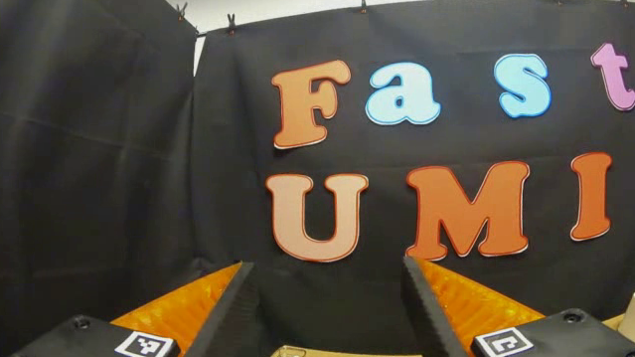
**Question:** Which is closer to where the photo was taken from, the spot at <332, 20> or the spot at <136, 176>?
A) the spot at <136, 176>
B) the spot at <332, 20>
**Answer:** A

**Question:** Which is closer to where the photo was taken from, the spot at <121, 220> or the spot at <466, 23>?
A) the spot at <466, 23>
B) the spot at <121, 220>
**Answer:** B

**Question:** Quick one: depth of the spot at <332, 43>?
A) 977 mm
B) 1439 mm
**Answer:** A

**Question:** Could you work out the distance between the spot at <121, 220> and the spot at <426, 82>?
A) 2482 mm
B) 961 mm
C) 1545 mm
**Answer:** B

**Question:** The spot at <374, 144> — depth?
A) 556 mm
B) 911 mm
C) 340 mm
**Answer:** B

